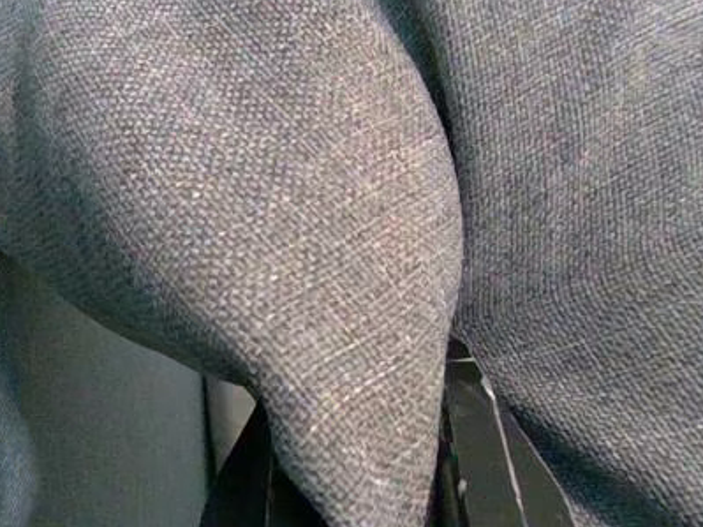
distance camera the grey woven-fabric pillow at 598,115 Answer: 3.8 inches
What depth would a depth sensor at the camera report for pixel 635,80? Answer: 3.9 inches
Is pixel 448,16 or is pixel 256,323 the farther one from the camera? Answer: pixel 448,16
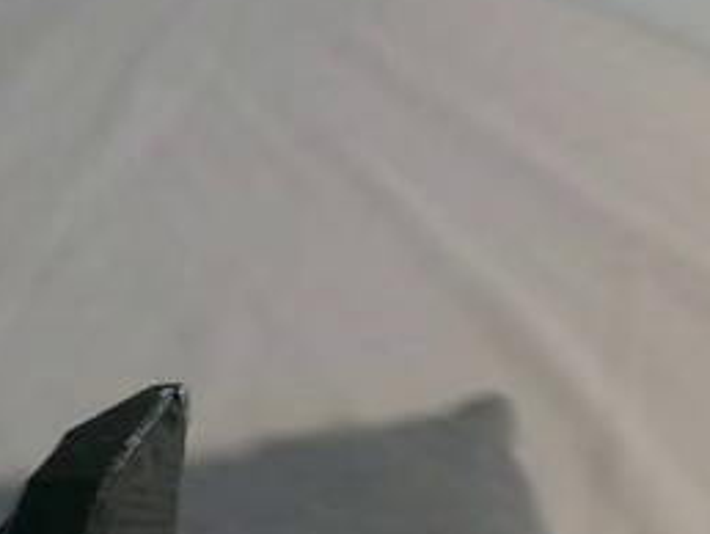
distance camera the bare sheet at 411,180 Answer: 24.2 inches
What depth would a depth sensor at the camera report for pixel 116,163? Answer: 21.6 inches
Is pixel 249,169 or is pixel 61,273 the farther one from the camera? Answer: pixel 249,169
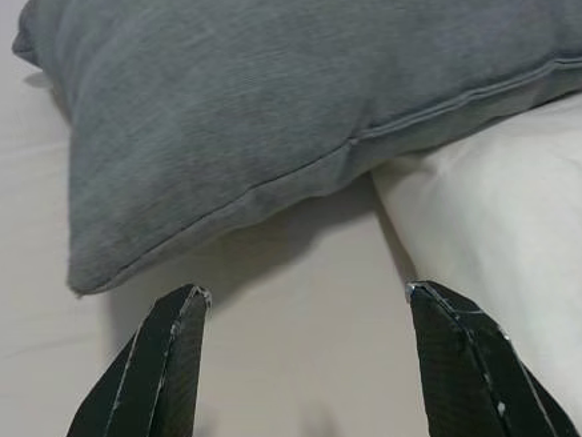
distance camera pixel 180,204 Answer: 8.0 inches
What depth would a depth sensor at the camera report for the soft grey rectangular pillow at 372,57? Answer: 8.2 inches
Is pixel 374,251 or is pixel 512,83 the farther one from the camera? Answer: pixel 374,251
